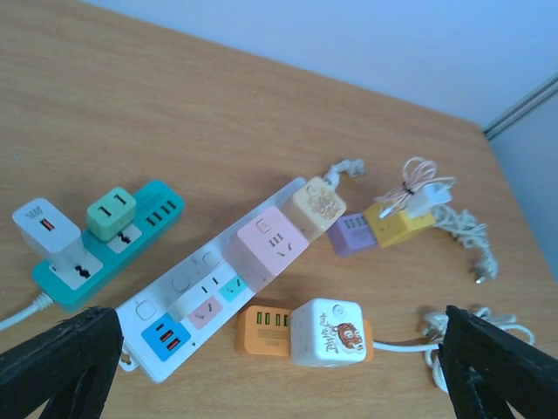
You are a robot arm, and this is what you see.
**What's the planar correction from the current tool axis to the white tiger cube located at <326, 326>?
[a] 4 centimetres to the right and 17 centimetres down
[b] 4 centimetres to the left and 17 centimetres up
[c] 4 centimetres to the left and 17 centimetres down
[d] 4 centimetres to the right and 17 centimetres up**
[a]

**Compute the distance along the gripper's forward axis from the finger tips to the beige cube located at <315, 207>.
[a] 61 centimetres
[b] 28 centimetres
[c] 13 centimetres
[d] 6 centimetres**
[b]

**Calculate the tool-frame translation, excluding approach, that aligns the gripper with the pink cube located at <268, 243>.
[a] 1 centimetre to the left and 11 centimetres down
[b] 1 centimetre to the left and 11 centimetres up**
[a]

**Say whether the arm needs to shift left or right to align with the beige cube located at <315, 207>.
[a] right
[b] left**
[a]

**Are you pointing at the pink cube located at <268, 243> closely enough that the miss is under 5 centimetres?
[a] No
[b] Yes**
[a]

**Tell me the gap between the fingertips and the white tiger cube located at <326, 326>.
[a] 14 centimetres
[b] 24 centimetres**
[b]

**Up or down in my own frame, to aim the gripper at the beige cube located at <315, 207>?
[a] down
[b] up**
[a]

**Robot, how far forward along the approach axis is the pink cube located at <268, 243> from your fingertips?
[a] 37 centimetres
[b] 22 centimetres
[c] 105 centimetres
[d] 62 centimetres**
[b]

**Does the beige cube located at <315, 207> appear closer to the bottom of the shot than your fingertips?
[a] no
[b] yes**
[a]

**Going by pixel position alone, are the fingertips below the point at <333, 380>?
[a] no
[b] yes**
[a]

